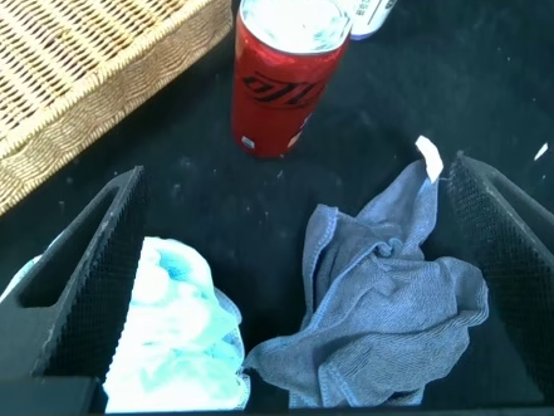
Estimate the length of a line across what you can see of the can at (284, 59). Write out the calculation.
Physical size ≈ 5.3 cm
Endpoints: (234, 57), (339, 63)
Apparent size = √((339 - 234)² + (63 - 57)²) = 105 px
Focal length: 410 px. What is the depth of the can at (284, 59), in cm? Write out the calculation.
Depth = focal length × physical size / apparent size = 410 × 5.3 / 105 = 20.7 cm
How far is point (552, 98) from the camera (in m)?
0.373
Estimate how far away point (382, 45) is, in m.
0.361
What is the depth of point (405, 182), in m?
0.317
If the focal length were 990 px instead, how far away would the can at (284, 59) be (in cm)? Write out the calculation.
Depth = focal length × physical size / apparent size = 990 × 5.3 / 105 = 50.0 cm
